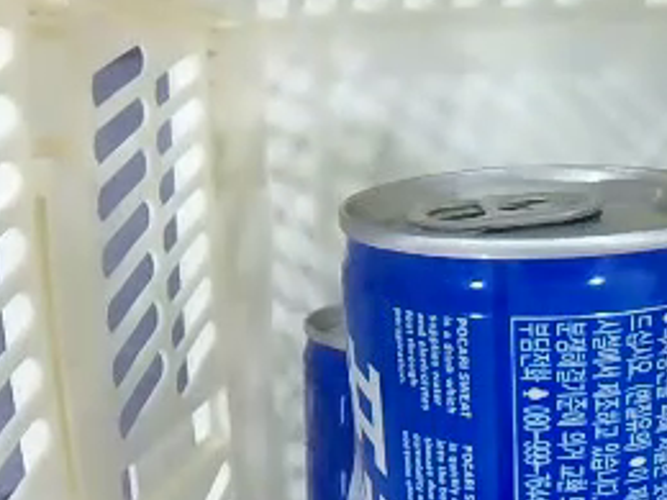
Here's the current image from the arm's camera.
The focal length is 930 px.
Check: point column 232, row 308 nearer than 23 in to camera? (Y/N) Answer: Y.
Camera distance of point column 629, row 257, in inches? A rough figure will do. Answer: 4 in.
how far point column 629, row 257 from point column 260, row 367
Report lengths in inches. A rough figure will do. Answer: 7 in.
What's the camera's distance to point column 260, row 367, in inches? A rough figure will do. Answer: 10 in.
